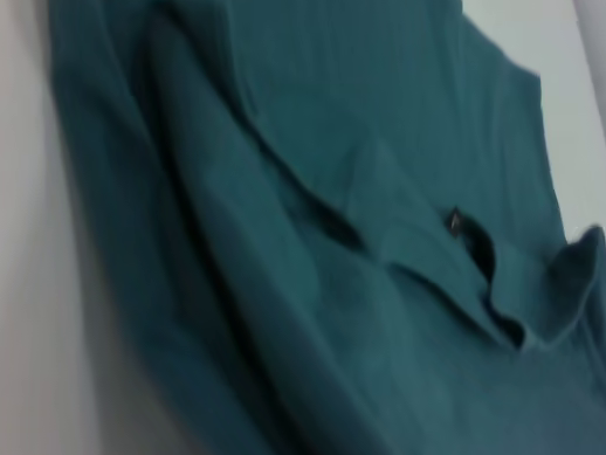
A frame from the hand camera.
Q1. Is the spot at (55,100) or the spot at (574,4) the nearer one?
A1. the spot at (55,100)

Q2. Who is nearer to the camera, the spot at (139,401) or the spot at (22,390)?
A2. the spot at (22,390)

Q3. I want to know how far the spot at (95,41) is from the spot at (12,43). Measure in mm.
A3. 27 mm

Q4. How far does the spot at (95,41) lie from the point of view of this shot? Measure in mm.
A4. 236 mm

